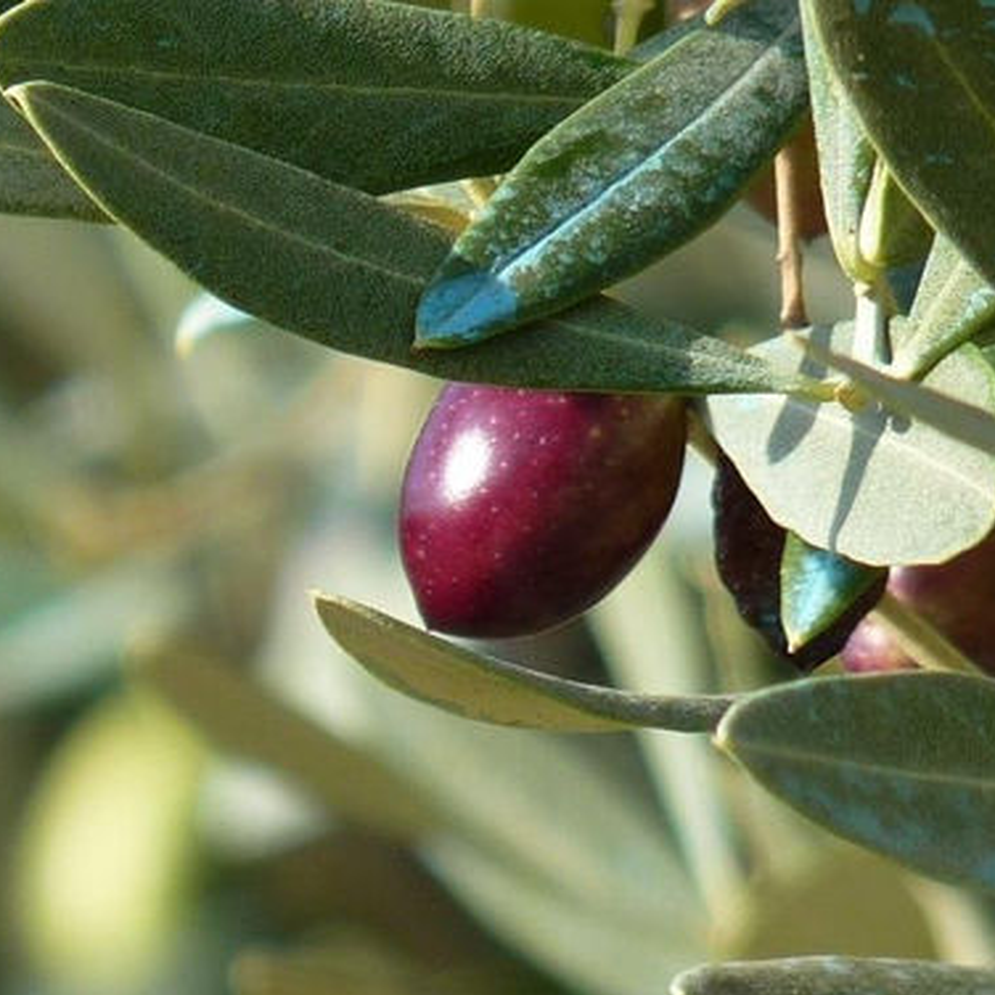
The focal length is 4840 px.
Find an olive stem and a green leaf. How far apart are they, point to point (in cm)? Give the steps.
Olive stem: pixel (789, 239), depth ~ 31.3 cm
Green leaf: pixel (345, 258), depth ~ 29.5 cm
Offset in the image plane ~ 2.9 cm
Depth offset = 31.3 - 29.5 = 1.8 cm
Total distance = sqrt(offset in the image plane**2 + depth offset**2) = sqrt(2.9**2 + 1.8**2) = 3.4 cm
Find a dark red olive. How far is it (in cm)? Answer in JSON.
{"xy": [533, 504], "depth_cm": 31.9}
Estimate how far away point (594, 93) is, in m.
0.308
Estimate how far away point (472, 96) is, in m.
0.304
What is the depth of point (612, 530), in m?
0.318
